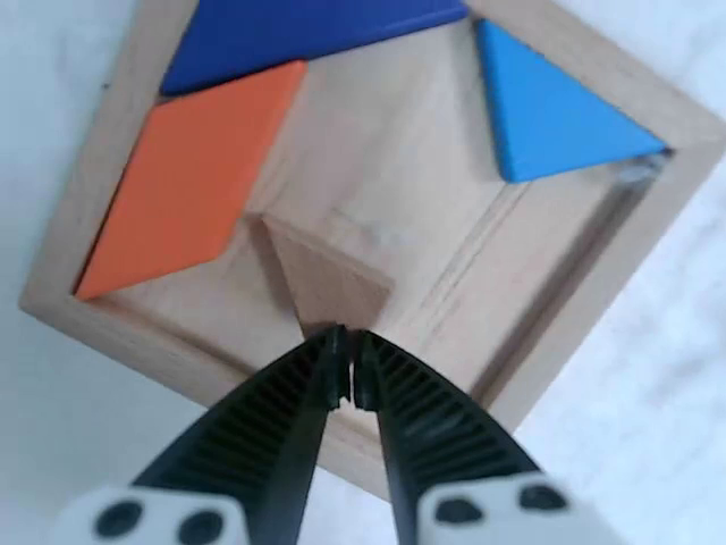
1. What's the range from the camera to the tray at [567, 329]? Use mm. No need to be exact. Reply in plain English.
Maybe 128 mm.
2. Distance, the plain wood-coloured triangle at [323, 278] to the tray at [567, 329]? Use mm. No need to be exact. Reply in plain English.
Roughly 62 mm.
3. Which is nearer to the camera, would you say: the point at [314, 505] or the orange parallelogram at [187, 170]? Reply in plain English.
It looks like the orange parallelogram at [187, 170] is nearer.
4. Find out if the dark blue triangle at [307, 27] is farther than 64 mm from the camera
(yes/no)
yes
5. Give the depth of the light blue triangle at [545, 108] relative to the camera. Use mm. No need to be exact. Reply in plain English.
Its depth is about 113 mm.
